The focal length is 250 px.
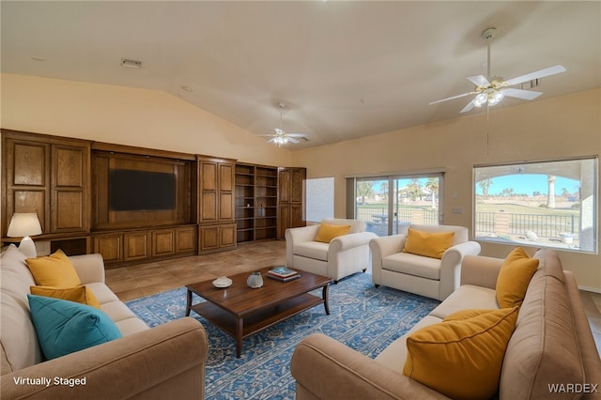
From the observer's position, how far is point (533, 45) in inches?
111

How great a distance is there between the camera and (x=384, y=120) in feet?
16.9

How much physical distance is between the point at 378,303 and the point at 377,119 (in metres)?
3.73

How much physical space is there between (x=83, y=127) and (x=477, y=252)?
6652 mm

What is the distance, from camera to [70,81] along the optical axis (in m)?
4.33

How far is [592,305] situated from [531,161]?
217cm

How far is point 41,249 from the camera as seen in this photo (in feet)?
12.7

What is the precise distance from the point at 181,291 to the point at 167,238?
2117 millimetres

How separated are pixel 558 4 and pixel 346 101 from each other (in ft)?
9.19

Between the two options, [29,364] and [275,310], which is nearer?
[29,364]

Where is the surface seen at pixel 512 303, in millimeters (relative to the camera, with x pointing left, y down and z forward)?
(-1433, 702, 1662)

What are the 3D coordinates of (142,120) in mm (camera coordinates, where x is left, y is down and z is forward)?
(3277, -1643, 5086)

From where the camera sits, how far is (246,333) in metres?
2.03

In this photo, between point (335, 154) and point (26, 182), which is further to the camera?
point (335, 154)

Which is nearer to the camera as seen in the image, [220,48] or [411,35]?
[411,35]

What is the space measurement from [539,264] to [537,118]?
3493 mm

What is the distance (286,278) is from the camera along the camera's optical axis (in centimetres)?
271

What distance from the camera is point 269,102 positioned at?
5.09 m

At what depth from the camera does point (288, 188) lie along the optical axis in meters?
7.56

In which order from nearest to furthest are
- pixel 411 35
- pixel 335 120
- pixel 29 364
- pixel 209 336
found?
pixel 29 364 < pixel 209 336 < pixel 411 35 < pixel 335 120

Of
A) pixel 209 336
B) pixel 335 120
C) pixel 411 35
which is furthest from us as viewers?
pixel 335 120

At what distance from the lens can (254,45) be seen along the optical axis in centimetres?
336

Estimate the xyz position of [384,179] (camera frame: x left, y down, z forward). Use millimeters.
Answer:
(-2012, -483, 5879)
